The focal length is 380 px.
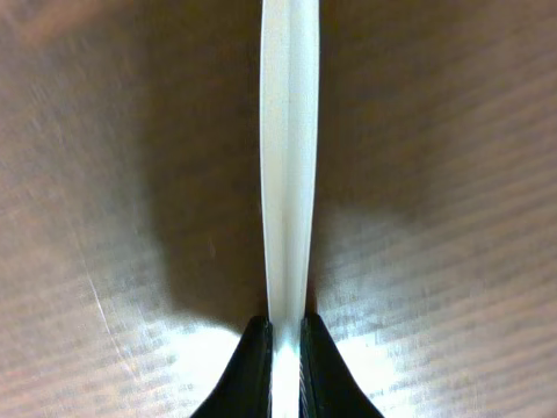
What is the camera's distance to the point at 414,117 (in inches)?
3.13

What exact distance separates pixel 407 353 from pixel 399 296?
0.018 m

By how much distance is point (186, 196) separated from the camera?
8.6 centimetres

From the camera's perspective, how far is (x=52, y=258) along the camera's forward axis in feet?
0.299

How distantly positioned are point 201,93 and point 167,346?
0.213 feet

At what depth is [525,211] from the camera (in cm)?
8.6

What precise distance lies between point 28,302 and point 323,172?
8.1cm

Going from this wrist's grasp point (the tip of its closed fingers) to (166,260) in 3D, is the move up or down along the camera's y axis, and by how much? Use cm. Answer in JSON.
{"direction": "up", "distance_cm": 2.2}

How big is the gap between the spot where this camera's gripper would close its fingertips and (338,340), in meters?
0.016

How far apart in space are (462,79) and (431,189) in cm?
2.4

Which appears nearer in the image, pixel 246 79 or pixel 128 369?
pixel 246 79

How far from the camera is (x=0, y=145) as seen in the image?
82mm

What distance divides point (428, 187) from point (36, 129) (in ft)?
0.286

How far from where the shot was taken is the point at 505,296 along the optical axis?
0.093 m

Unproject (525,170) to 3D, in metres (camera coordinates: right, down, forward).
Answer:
(0.055, -0.009, 0.083)

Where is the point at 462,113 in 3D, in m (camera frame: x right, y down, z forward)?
(0.039, -0.020, 0.079)

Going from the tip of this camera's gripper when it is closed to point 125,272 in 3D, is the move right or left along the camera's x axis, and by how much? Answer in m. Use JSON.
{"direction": "left", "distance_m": 0.037}

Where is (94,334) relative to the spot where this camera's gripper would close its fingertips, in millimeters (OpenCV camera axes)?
(-48, -1, 3)

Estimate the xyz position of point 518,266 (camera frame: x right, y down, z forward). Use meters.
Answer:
(0.058, 0.014, 0.090)

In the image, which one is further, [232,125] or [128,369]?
[128,369]

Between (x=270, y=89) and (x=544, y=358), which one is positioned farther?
(x=544, y=358)

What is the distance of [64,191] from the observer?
0.280 ft

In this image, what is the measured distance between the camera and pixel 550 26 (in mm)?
73

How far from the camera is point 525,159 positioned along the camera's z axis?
8.2cm
